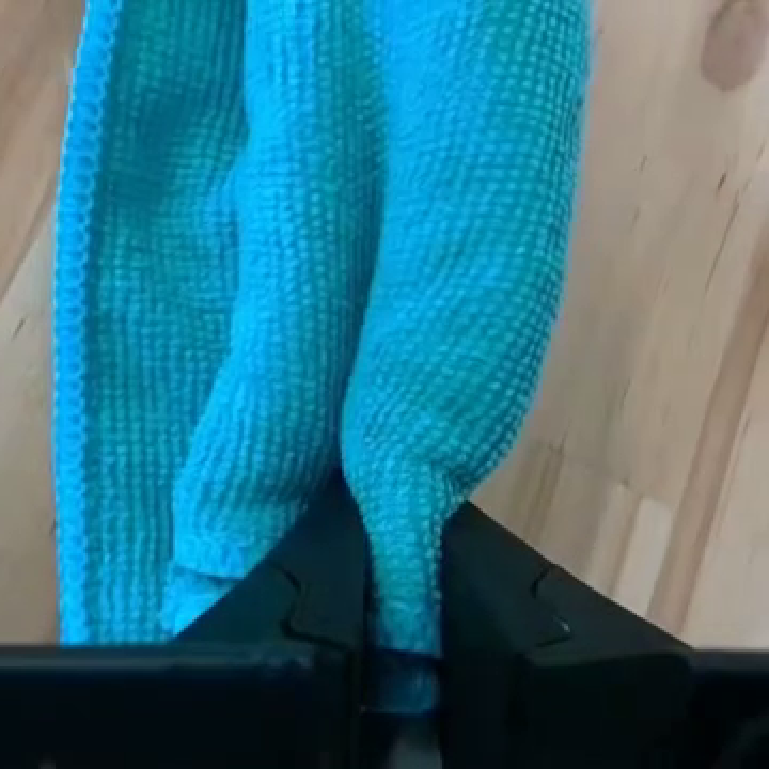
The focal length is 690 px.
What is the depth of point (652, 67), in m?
0.13
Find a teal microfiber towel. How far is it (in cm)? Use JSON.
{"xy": [321, 146], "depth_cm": 9.3}
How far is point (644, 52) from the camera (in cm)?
13.0
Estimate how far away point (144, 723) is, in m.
0.04
